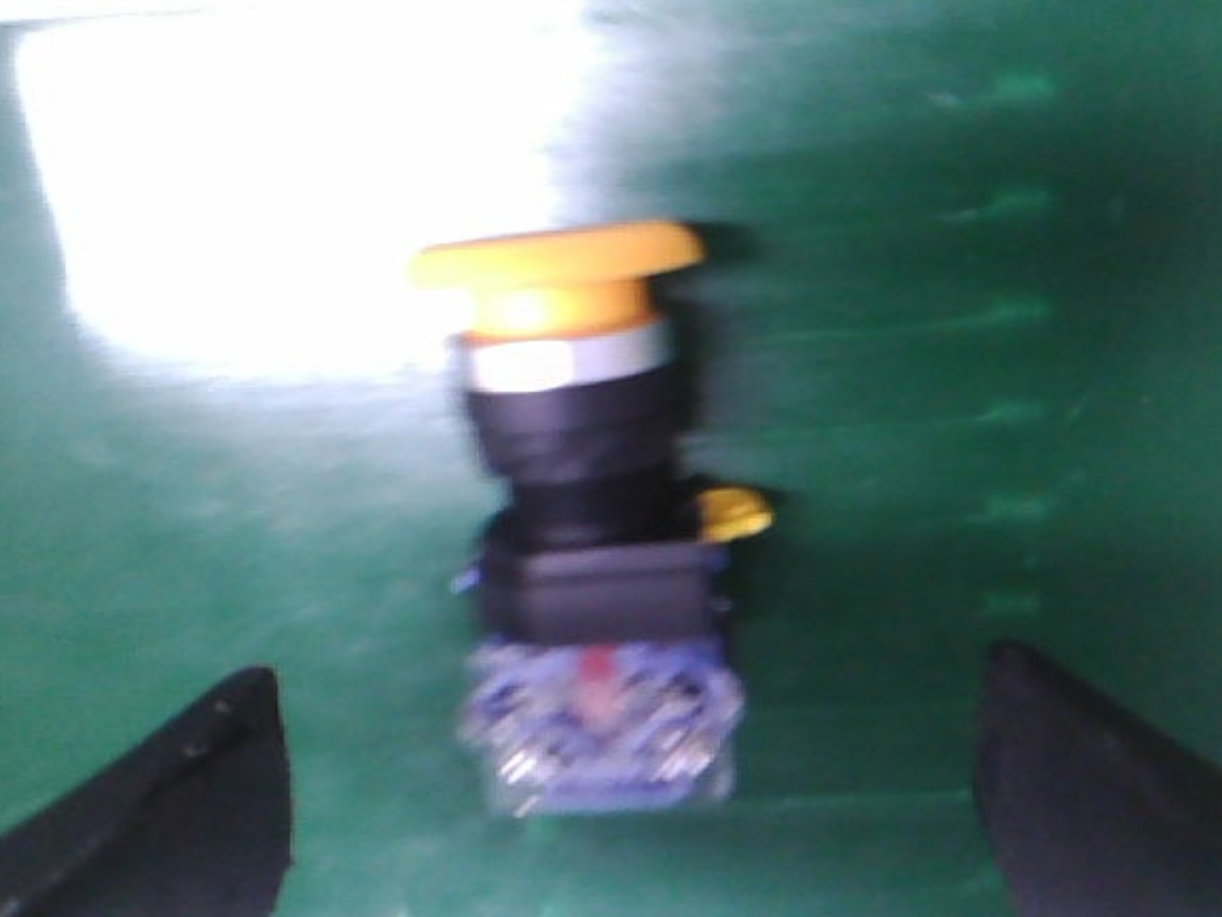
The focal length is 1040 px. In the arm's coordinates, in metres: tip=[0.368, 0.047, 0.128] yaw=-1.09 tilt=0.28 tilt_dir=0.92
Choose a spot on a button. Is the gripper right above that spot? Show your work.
Button: at (587, 517)
Spot straight below the gripper: (685, 613)
Gap right in the picture ≈ -0.014 m
Gap up in the picture ≈ 0.016 m
Picture right, in the arm's axes = (cos(yaw), sin(yaw)) = (cos(-1.09), sin(-1.09)) = (0.462, -0.887)
Picture up, in the arm's axes = (-sin(yaw), cos(yaw)) = (0.887, 0.462)
Move = gap right · picture right + gap up · picture up = -0.014 · (0.462, -0.887) + 0.016 · (0.887, 0.462) = (0.008, 0.020) m
New position = tip + move = (0.368, 0.047) + (0.008, 0.020) = (0.376, 0.067) m
Length of the move = √(0.008² + 0.020²) = 0.022 m
Lined up (within 0.02 m)? 0.022 ≥ 0.02, so no
